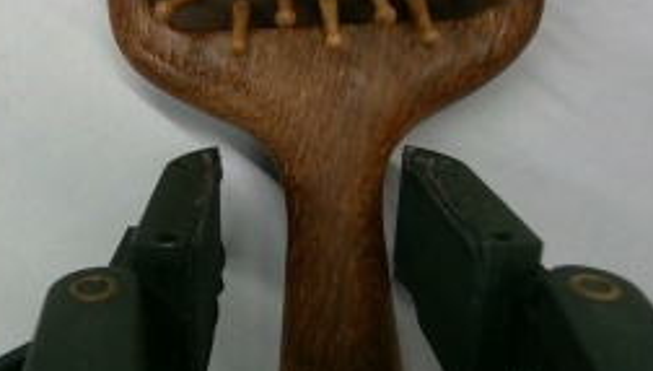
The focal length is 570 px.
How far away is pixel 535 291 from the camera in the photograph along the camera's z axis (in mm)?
72

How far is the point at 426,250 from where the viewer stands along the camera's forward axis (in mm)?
86

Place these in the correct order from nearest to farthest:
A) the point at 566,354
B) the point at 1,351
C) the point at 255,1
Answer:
the point at 566,354, the point at 255,1, the point at 1,351

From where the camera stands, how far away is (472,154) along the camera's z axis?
0.395 ft

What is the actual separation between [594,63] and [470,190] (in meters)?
0.06

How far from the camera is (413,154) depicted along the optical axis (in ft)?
0.30

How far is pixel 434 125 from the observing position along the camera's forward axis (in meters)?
0.12

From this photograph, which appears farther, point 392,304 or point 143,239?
point 392,304

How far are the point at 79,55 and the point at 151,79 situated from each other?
0.04 m

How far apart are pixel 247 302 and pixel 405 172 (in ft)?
0.15

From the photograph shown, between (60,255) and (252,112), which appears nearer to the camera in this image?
(252,112)

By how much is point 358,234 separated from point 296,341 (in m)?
0.02

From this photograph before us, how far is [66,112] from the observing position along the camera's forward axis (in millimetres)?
114

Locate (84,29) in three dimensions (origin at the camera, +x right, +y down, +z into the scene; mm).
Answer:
(-53, -34, 116)

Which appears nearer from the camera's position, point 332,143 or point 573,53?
point 332,143

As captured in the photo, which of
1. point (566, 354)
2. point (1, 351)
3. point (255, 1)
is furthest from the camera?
point (1, 351)

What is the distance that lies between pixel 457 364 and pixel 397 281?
0.02 meters

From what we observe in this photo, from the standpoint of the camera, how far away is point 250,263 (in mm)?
115

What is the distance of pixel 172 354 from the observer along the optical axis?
7.0 centimetres

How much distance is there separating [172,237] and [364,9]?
0.05m

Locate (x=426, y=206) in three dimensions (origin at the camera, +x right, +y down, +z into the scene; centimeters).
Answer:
(1.4, 0.3, 8.4)

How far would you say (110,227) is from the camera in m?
0.11

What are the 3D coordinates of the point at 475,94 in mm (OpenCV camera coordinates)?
(31, -19, 122)
